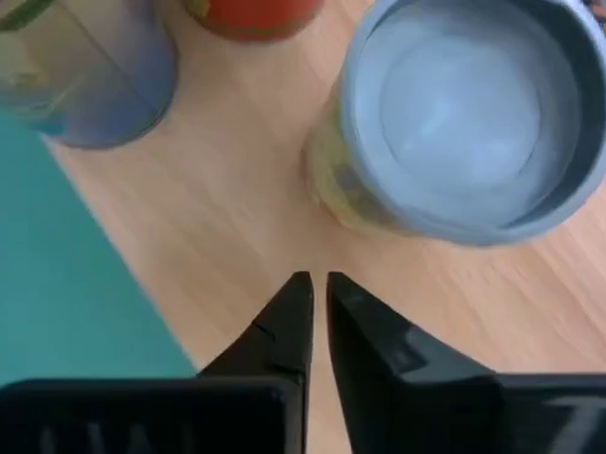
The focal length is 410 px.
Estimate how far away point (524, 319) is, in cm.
18.0
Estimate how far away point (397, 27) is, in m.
0.096
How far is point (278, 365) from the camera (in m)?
0.061
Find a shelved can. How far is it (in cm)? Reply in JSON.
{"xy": [263, 29], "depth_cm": 16.1}
